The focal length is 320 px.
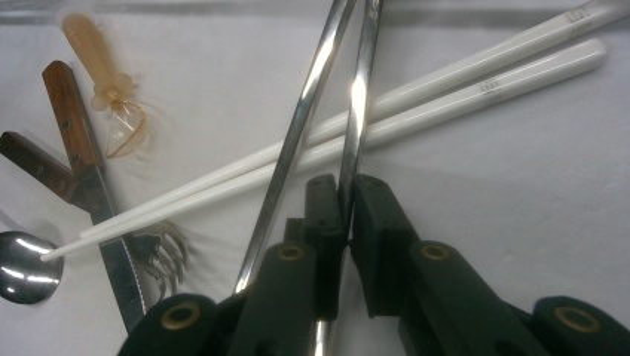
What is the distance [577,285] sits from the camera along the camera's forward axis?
0.088 metres

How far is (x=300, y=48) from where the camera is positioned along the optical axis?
144mm

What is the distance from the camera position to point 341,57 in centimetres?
12.5

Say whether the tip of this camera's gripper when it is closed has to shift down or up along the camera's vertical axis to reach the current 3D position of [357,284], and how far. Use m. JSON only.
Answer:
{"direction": "down", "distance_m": 0.027}

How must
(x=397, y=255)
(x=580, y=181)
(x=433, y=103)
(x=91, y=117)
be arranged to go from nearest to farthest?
(x=397, y=255) < (x=580, y=181) < (x=433, y=103) < (x=91, y=117)

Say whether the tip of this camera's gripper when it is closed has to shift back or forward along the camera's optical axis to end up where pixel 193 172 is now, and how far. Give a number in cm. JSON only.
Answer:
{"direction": "forward", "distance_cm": 4.0}

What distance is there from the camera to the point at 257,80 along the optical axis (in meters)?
0.150

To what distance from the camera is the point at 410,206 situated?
0.361 ft

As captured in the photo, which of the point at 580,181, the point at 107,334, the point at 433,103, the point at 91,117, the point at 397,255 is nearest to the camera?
the point at 397,255

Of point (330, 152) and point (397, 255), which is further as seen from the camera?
point (330, 152)

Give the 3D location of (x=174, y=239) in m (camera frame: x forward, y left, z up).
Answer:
(0.147, 0.064, -0.028)

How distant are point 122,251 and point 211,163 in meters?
0.058

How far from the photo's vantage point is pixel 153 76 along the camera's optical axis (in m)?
0.180

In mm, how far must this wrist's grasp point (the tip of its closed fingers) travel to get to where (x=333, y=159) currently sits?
15

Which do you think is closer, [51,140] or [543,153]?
[543,153]

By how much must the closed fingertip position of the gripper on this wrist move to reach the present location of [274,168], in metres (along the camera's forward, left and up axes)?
(0.018, 0.025, 0.011)

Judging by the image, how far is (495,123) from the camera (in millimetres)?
105

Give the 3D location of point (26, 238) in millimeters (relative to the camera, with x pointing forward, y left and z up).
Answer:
(178, 160, -33)

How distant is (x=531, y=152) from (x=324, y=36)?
0.083 m

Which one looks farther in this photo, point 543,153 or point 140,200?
point 140,200

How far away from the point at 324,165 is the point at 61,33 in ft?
0.788

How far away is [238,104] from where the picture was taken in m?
0.151

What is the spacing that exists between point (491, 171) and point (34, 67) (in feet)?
1.008

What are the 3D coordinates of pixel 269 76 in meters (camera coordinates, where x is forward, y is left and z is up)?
(0.147, 0.020, 0.047)

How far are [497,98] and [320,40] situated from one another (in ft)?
0.240

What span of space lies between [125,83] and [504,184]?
190mm

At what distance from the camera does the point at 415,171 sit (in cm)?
11.2
